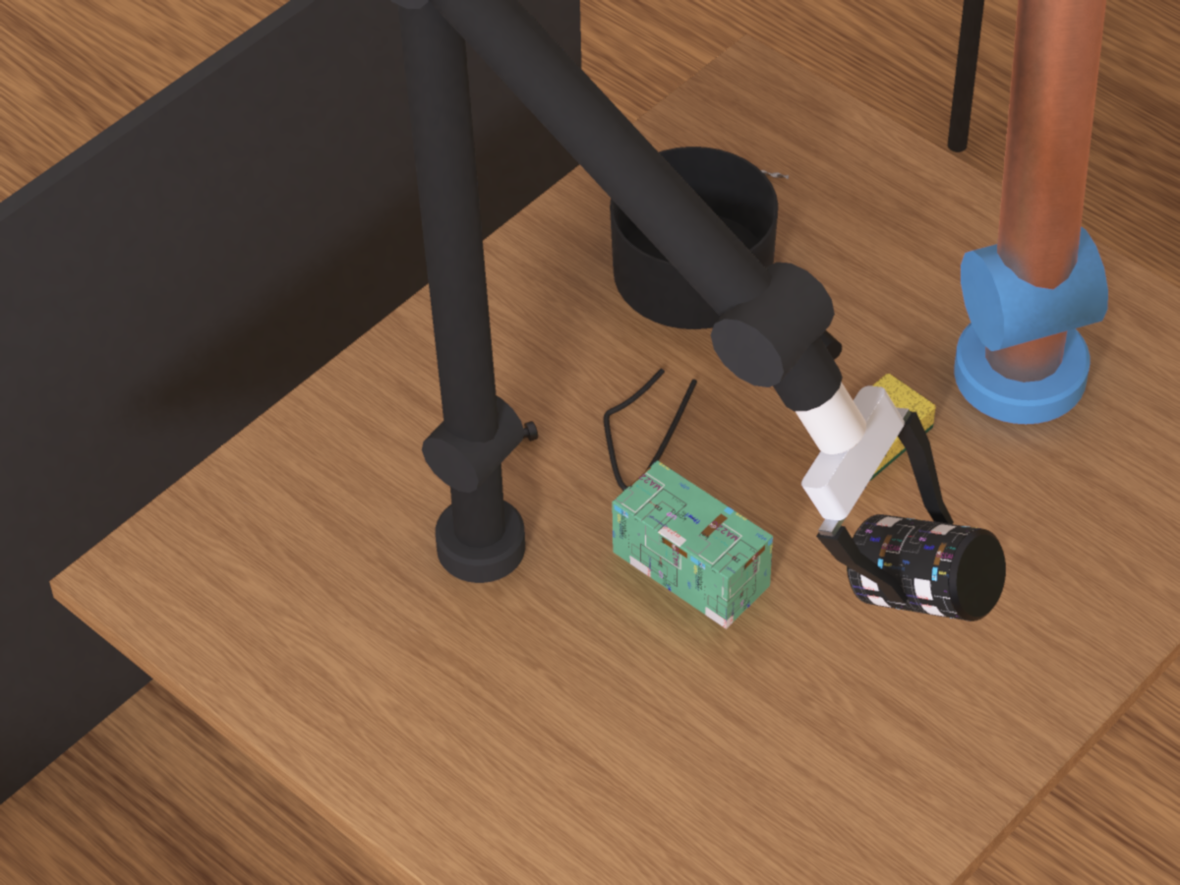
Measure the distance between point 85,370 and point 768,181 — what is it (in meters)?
0.753

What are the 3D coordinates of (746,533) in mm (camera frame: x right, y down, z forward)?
(144, 84, 2613)

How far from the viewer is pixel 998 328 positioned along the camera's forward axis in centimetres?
269.8

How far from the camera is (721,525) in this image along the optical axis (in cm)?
261.9

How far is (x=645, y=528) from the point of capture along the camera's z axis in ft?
8.622

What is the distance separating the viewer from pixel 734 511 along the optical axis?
2.629m

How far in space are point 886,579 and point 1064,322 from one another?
56.7cm

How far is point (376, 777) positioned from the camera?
254.3 cm

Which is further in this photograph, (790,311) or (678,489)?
(678,489)

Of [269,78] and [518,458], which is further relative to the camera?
[269,78]

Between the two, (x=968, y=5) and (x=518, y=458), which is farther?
(x=968, y=5)

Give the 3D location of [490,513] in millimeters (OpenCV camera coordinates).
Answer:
(-92, 66, 2627)

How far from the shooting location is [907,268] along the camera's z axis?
2929 mm

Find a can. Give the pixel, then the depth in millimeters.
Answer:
(931, 566), 2230 millimeters

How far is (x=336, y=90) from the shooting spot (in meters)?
3.090

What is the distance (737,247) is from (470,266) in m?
0.345

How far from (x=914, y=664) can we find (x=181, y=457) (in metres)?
1.005

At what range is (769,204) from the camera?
289.0 centimetres
